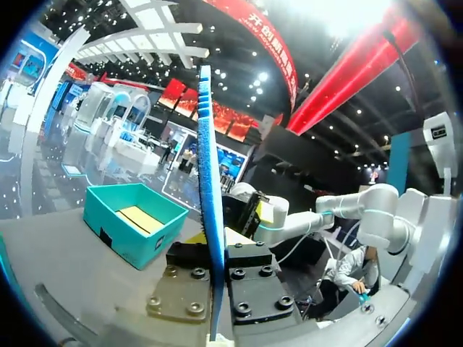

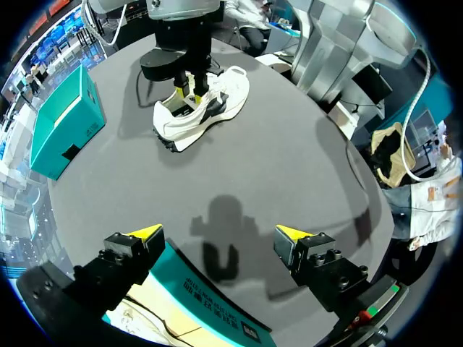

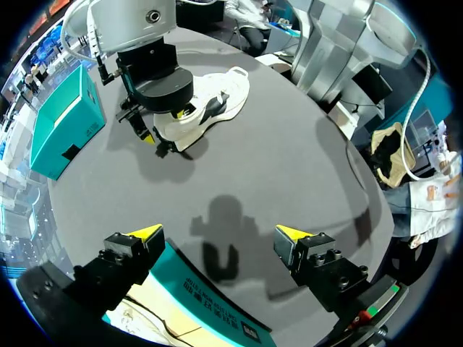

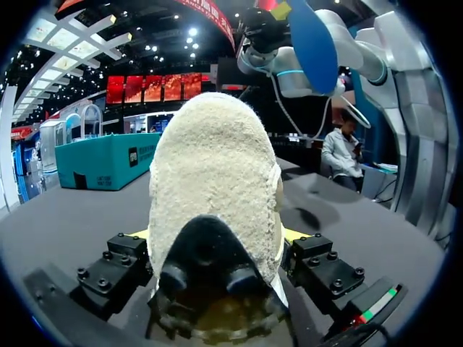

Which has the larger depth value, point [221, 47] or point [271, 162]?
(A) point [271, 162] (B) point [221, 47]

(B)

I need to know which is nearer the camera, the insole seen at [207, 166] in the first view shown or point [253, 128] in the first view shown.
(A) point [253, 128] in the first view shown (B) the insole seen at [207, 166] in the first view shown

(B)

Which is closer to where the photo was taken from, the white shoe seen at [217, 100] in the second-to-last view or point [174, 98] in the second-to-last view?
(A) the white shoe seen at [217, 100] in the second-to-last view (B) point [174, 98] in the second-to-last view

(B)

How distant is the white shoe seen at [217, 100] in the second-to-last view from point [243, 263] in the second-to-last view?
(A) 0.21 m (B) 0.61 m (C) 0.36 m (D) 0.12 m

(C)

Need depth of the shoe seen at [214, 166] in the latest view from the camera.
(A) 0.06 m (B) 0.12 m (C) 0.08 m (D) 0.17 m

(A)

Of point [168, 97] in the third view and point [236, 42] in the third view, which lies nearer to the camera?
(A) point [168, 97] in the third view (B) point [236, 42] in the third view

(A)

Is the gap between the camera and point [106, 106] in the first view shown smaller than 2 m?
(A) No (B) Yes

(A)

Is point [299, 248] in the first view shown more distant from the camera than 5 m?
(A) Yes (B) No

(B)

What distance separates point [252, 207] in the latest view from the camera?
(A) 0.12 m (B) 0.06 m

(B)

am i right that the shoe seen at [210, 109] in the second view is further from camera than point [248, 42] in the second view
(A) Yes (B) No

(B)

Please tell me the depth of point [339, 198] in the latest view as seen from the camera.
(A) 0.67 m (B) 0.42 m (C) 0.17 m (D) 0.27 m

(D)

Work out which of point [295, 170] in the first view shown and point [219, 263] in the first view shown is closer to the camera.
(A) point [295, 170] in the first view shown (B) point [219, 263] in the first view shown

(B)

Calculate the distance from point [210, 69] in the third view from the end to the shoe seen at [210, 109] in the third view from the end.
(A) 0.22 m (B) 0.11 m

(B)

